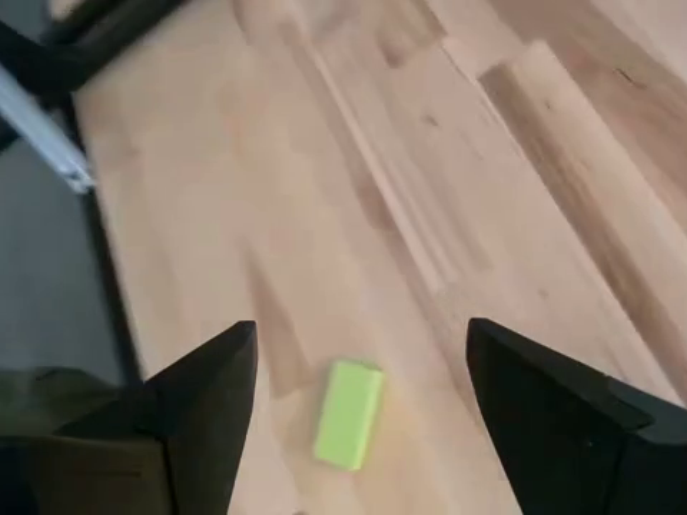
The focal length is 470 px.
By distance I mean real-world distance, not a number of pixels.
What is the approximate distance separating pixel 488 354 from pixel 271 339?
24.0 centimetres

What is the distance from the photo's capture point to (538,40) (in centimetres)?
29.2

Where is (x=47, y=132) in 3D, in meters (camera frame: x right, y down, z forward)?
(-0.267, -0.113, 0.403)

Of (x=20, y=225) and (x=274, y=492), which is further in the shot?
(x=20, y=225)

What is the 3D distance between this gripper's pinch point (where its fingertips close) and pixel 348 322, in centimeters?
19.2

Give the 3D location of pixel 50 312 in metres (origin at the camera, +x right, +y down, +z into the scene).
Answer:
(-0.283, 0.053, 0.433)

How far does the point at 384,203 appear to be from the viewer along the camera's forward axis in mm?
308

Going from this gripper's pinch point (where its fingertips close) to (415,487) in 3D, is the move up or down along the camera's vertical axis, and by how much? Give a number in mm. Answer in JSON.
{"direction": "down", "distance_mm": 114}

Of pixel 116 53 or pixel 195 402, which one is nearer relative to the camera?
pixel 195 402

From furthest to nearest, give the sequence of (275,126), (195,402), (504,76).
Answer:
(275,126) > (504,76) > (195,402)

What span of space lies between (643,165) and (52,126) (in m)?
0.459

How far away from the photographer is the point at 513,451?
0.284ft

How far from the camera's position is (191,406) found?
0.066m

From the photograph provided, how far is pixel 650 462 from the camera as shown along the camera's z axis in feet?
0.181

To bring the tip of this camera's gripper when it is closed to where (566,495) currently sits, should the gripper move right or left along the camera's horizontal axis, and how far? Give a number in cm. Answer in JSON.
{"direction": "right", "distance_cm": 2.8}

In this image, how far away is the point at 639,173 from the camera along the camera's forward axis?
0.850ft

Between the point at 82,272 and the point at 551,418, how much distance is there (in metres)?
0.430

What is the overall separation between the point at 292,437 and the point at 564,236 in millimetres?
206

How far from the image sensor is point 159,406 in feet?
0.211

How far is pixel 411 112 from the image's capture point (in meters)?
0.314

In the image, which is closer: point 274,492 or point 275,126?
point 274,492

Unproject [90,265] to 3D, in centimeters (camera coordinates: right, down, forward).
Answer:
(-22.4, 0.7, 39.8)

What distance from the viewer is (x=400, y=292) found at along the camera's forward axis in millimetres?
293

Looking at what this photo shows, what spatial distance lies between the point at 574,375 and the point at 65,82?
0.504 meters

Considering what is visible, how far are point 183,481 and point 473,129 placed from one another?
0.913 feet

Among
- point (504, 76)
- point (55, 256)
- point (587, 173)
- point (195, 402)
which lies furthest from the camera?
point (55, 256)

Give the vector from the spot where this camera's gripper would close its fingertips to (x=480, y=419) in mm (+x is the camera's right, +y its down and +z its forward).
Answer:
(71, 73, 154)
